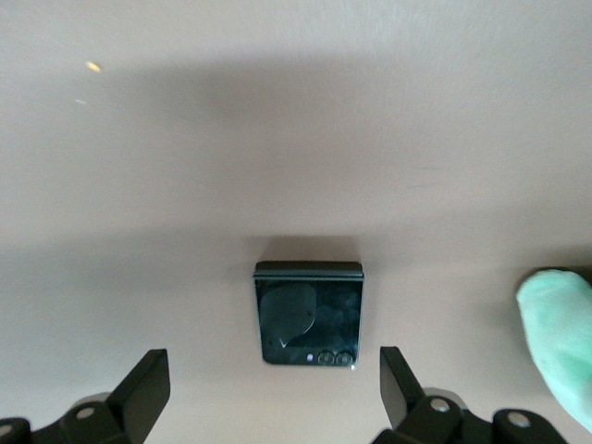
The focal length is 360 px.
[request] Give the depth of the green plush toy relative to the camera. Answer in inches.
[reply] around 8.5 inches
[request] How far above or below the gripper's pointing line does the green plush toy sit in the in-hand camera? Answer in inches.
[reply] up 0.3 inches
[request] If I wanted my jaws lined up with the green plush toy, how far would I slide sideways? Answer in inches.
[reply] right 6.6 inches
